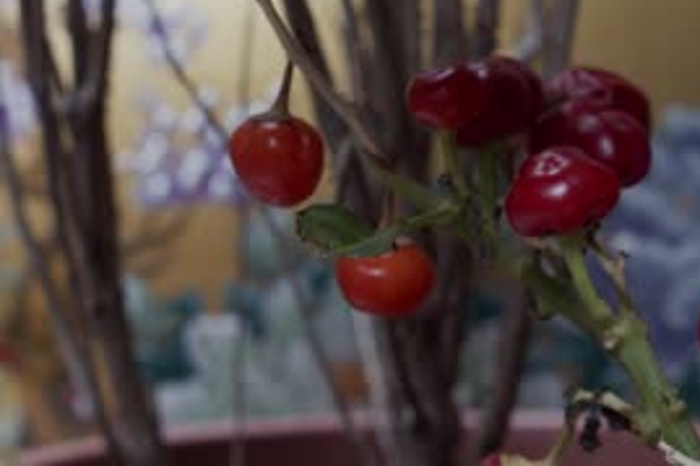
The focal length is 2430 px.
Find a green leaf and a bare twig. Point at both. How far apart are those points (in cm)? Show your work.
Green leaf: at (342, 233), depth ≈ 45.8 cm
Bare twig: at (303, 55), depth ≈ 46.0 cm
Offset in the image plane ≈ 3.4 cm
Depth offset = 46.0 − 45.8 = 0.2 cm
Distance = √(offset in the image plane² + depth offset²) = √(3.4² + 0.2²) = 3.4 cm
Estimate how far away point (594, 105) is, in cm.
49.1
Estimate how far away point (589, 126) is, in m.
0.483
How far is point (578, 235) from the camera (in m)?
0.451
